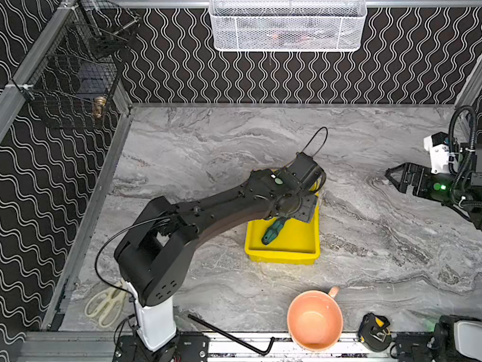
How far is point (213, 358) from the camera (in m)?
0.76
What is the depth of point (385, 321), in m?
0.79
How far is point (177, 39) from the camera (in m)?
1.08
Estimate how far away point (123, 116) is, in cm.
126.6
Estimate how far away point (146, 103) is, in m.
1.27
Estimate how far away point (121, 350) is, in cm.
75.8
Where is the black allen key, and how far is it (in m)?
(264, 352), 0.763 m
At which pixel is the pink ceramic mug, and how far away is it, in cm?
(314, 318), 80.2 cm
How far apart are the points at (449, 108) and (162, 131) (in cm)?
98.4
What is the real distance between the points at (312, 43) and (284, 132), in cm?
33.7
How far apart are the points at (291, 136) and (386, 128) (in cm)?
32.0
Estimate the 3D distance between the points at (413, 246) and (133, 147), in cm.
87.4
